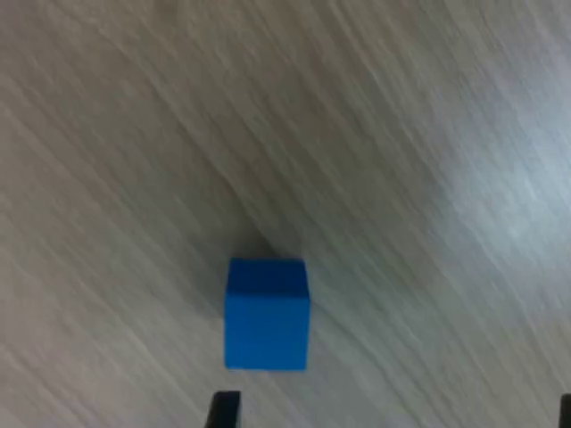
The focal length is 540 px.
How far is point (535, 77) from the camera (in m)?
0.165
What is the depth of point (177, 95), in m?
0.162
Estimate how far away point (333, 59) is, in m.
0.160
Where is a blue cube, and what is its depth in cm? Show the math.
Position in the image: (267, 313)
Edge pixels: (267, 259), (267, 369)
Apparent size = 369 - 259 = 110 px
Real size ~ 3.5 cm
Distance from the camera = focal length * real size / apparent size = 540 * 3.5 / 110 = 17.2 cm
